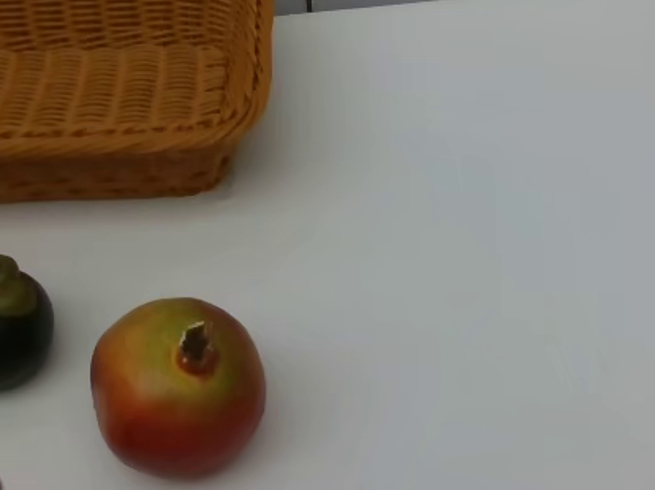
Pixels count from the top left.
Query: Tell me which of point column 461, row 70 and point column 481, row 248 is more distant from the lens.
Result: Point column 461, row 70 is deeper.
Query: Tell me which of point column 287, row 380 and point column 418, row 18 is more distant from the lens.
Result: Point column 418, row 18 is deeper.
Query: Tell me which of point column 283, row 201 and point column 130, row 457 is more distant from the lens.
Result: Point column 283, row 201 is deeper.
Query: Along the viewing direction, how far away is point column 276, row 351? A rough figure will do.
Result: Maybe 464mm.
Query: Next, the distance between point column 461, row 70 and point column 418, row 18. A rough figure will do.
Result: It's about 66mm.
Query: Point column 287, row 380 is how far from point column 481, row 248? A rough figure will do.
Result: I get 129mm.
